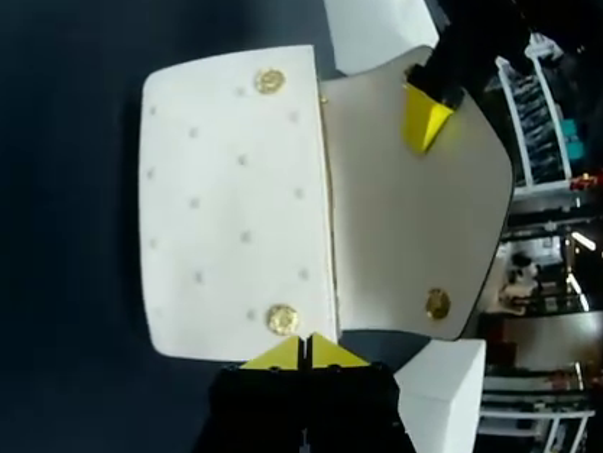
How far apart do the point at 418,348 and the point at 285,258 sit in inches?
22.93

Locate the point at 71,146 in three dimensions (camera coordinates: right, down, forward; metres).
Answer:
(-0.189, -0.064, 0.194)

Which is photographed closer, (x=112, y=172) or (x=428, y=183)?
(x=428, y=183)

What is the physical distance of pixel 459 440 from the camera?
42.8 centimetres

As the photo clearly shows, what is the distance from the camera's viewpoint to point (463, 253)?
15.9 centimetres

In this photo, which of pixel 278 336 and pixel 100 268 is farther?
pixel 100 268

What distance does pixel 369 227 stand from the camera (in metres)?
0.201

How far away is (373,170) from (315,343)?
132mm

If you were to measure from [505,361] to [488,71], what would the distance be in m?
4.034

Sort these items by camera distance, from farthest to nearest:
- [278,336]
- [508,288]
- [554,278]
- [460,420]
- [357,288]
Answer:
1. [508,288]
2. [554,278]
3. [460,420]
4. [357,288]
5. [278,336]

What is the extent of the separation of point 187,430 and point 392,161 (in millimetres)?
298

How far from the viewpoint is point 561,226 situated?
151.3 cm

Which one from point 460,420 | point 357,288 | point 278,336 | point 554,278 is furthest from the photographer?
point 554,278

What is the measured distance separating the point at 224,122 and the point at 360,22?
0.428 metres

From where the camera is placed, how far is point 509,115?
2.009 metres

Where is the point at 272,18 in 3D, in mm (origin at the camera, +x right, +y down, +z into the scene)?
(-44, -314, 386)

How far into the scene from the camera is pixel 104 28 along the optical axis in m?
0.209

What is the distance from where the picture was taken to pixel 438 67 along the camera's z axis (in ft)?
0.469

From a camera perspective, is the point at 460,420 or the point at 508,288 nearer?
the point at 460,420

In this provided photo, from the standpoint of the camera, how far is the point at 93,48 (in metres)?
0.203

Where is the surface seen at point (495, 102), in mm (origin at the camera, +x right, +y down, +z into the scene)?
(1660, -1059, 2095)

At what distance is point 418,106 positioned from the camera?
0.524ft

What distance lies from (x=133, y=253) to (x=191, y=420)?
169 millimetres
